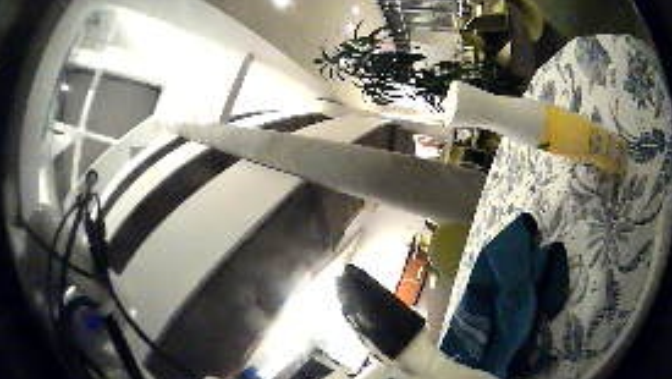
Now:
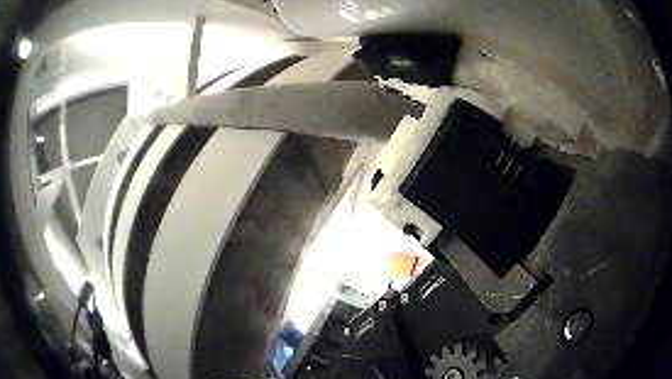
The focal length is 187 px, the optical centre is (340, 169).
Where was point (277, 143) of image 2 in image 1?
[294, 187]
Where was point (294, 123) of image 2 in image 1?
[314, 173]
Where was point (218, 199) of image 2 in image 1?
[226, 221]
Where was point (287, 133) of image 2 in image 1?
[305, 180]
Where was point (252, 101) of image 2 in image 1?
[280, 144]
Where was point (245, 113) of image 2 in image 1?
[270, 153]
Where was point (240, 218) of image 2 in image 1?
[243, 245]
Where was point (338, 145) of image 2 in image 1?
[348, 204]
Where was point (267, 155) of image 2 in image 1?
[282, 195]
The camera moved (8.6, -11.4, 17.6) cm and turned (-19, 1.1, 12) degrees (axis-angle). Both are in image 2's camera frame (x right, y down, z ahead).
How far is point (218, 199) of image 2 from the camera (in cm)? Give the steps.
Match in image 1: (226, 221)
Lens distortion: too large to triangulate
Depth by eye ≈ 177.6 cm
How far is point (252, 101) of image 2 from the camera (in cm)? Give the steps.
Match in image 1: (280, 144)
Lens distortion: too large to triangulate
Depth by eye ≈ 210.6 cm
